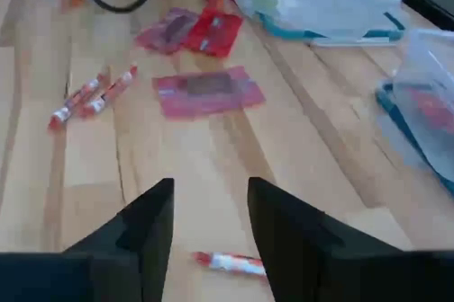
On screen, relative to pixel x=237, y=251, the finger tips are higher.
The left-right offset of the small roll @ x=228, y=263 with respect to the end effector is 0.7 inches to the right.
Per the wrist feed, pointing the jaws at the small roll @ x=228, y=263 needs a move down.
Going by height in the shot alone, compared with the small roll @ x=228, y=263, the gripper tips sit higher.
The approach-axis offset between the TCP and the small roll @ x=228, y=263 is 2.5 inches.
